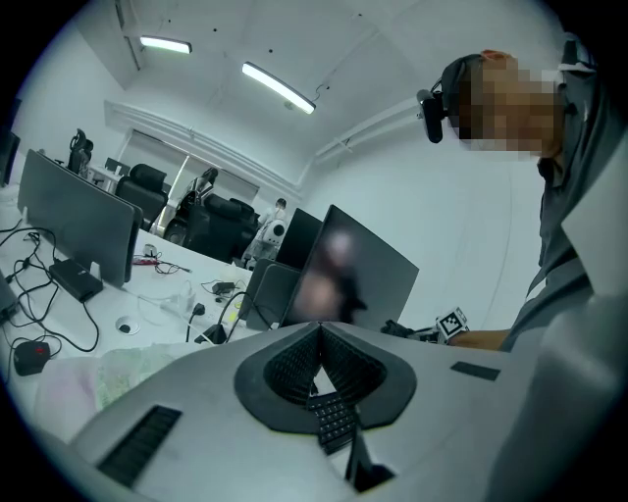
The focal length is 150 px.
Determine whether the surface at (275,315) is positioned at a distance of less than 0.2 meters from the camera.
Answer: No.
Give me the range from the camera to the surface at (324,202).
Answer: About 2.59 meters.
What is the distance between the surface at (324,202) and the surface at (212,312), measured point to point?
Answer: About 2.48 meters.
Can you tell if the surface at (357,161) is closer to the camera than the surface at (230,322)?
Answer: No.
